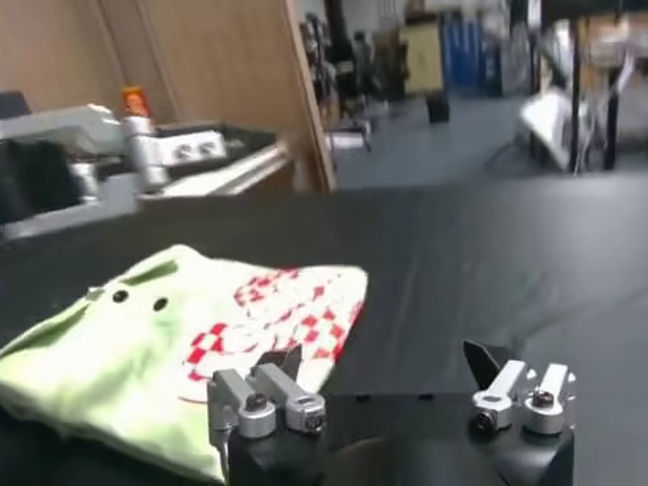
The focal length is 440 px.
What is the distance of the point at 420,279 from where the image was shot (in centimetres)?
45.9

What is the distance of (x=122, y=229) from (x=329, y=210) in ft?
1.137

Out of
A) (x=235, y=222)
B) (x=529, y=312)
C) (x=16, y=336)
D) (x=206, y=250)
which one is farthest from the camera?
(x=235, y=222)

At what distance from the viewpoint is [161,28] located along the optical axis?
5.109 ft

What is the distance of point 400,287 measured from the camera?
44.7cm

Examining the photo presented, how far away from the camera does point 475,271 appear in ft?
1.498

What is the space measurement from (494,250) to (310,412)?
0.405 m

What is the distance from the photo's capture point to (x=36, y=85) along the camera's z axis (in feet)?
6.243

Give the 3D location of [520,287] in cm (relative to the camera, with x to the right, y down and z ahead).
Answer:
(19.4, 4.4, 41.2)

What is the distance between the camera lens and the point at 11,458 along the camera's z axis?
0.308 m

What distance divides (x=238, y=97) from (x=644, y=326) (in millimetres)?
1532

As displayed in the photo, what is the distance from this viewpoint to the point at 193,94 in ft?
5.393

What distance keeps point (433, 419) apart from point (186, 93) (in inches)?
67.01

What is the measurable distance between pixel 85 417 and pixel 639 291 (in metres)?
0.455

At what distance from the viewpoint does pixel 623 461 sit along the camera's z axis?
0.740 ft

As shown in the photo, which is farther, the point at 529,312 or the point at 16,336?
the point at 16,336

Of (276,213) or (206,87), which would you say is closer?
(276,213)

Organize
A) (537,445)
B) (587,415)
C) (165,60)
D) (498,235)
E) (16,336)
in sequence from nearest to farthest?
(537,445)
(587,415)
(16,336)
(498,235)
(165,60)

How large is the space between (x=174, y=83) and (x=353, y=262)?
1.388 m

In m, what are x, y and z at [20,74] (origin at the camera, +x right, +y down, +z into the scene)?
(-1.218, -0.677, 1.873)

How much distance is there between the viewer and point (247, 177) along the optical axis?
110.2 centimetres

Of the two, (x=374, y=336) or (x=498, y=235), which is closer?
(x=374, y=336)

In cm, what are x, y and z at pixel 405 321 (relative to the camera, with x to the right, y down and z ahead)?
(7.5, 7.1, 38.8)
